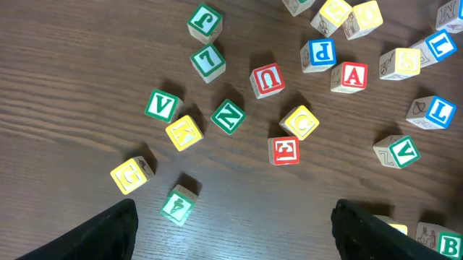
**Question:** The green block at [228, 116] stays put; if you carried the pale yellow-faced cube at [132, 173] there, would you move it right or left across the image?
**Answer:** right

**Question:** is the yellow cube at [184, 132] within 40 centimeters of the gripper fingertips, measured straight-line? (yes/no)
**Answer:** yes

**Question:** Which way, up or down in the image, would the yellow cube at [184, 132] have to slide to end up at the pale yellow-faced cube at [132, 173]?
**Answer:** down

